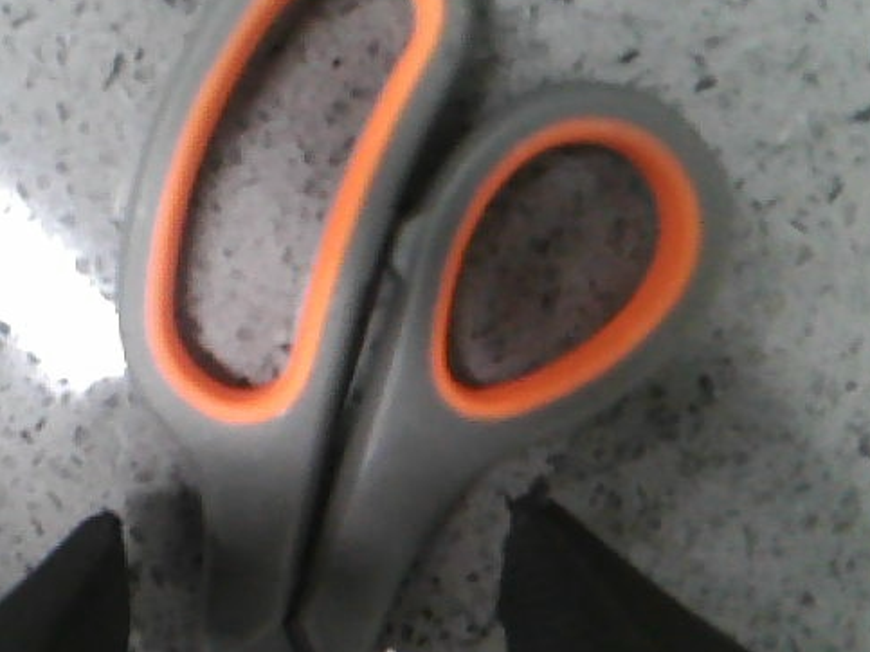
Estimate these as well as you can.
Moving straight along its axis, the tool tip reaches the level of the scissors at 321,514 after 7 mm.
